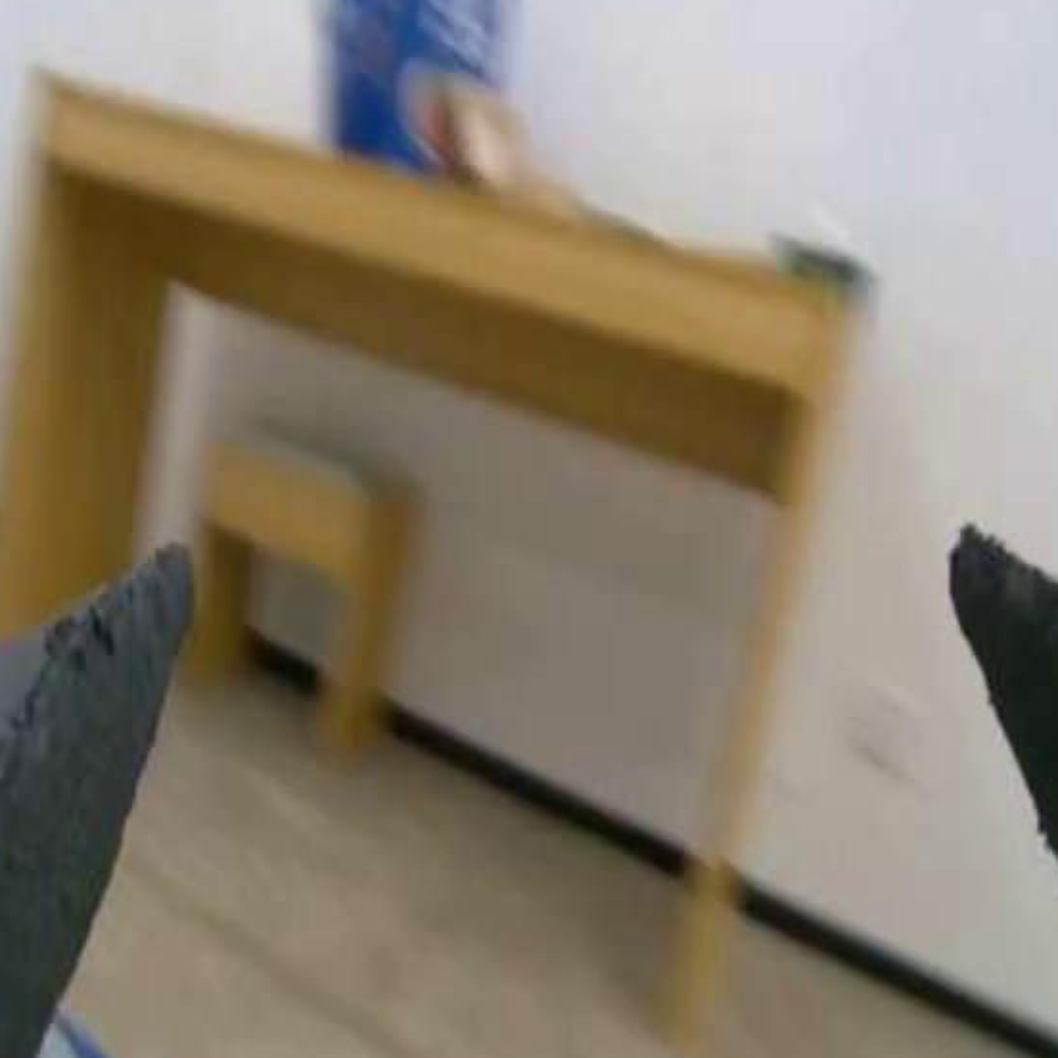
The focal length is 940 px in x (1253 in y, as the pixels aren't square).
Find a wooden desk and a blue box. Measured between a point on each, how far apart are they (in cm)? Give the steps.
Wooden desk: at (443, 271), depth ≈ 137.0 cm
Blue box: at (414, 35), depth ≈ 144.9 cm
Gap across the image ≈ 29.9 cm
Depth gap = 144.9 − 137.0 = 7.9 cm
Distance = √(gap across the image² + depth gap²) = √(29.9² + 7.9²) = 30.9 cm
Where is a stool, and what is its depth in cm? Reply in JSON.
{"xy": [311, 552], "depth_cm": 173.1}
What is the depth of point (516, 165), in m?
1.613
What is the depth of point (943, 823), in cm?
159.5
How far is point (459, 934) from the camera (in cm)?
140.2
